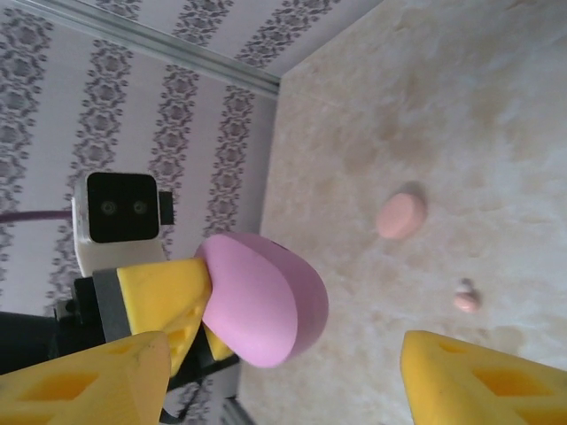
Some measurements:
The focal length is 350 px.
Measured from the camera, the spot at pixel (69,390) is three inches away.
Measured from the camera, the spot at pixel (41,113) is twenty-four inches away.
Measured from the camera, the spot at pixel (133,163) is twenty-seven inches away.
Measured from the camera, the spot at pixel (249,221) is thirty-two inches away.
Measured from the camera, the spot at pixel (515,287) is eleven inches away.
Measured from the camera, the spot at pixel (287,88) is twenty-nine inches away.
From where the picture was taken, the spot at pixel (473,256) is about thirteen inches away.
